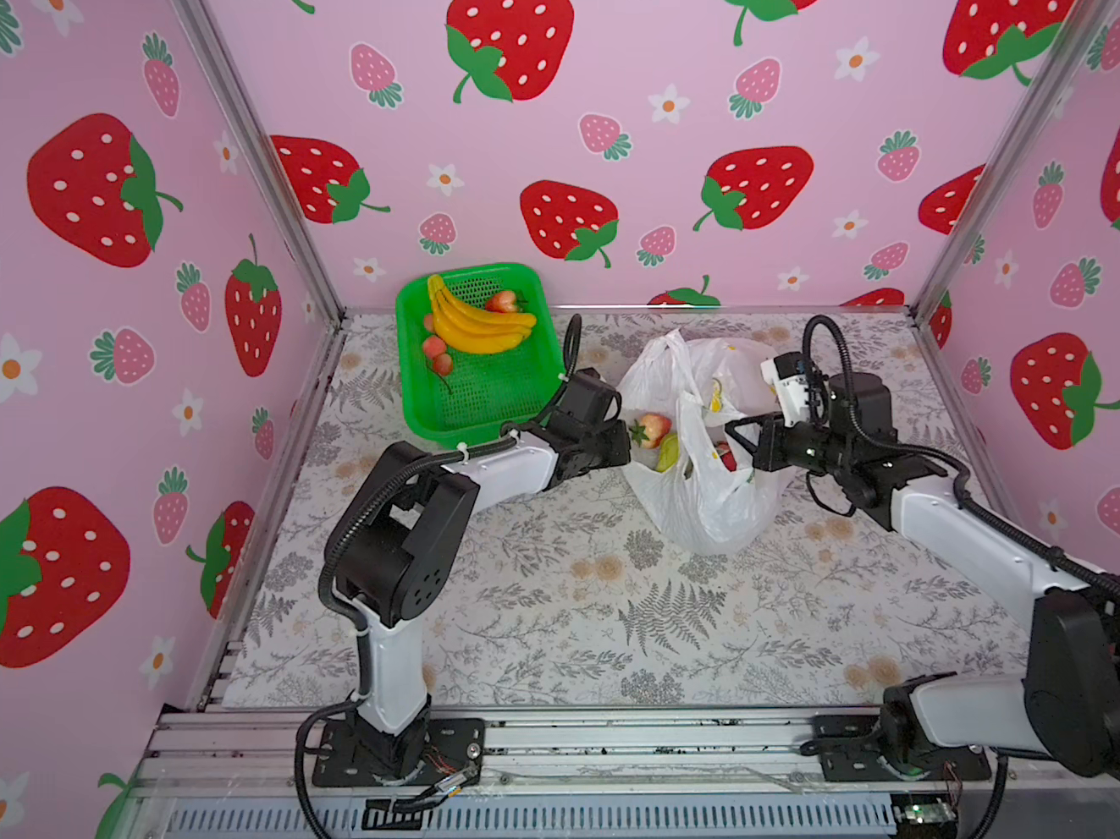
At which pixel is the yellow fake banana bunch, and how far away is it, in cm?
(465, 326), 116.7 cm
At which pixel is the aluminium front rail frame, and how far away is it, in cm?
(213, 773), 74.3 cm
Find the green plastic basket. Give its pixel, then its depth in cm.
(477, 355), 114.6 cm
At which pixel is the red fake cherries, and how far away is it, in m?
(438, 362), 1.121 m
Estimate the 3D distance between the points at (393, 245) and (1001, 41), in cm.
102.4
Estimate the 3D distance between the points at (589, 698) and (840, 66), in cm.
95.6
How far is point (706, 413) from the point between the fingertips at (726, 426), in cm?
4.3
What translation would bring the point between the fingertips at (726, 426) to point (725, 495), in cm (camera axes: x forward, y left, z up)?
-3.3, 0.8, -8.9
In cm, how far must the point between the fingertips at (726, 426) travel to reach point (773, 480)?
10.1
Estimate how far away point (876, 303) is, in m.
1.279
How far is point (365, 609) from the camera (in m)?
0.540
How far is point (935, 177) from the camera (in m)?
1.061
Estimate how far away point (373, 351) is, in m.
1.184
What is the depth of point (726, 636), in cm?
84.7
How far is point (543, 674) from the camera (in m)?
0.818
